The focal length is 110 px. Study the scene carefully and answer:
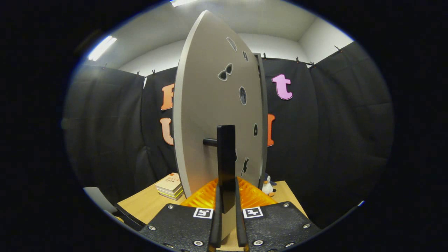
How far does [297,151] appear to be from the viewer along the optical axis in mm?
810

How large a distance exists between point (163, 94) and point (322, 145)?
155.1 centimetres

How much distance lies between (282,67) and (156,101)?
4.093ft

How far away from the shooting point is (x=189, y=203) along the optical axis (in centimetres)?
7.9

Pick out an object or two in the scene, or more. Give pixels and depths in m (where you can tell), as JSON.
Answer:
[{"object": "wooden worktop", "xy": [147, 206]}, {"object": "short round post", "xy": [209, 142]}, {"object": "dark bar handle", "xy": [226, 165]}, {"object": "small penguin toy", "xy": [267, 186], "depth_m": 0.574}]

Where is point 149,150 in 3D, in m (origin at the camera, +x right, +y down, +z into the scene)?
(-0.792, 0.238, 0.954)

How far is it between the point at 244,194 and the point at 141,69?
1863 millimetres

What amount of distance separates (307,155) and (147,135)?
4.988ft

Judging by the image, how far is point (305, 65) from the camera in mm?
737

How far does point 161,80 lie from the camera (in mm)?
954

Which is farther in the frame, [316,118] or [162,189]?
[316,118]

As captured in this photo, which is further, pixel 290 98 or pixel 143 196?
pixel 290 98

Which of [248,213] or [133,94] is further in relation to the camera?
[133,94]

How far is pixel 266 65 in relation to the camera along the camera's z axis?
816mm

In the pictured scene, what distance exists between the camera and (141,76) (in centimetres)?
91.9

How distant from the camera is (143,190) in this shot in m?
0.583

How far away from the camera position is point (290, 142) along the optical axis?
82.2cm

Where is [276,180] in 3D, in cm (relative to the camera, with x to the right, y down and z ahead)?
(43.3, 51.2, 85.6)
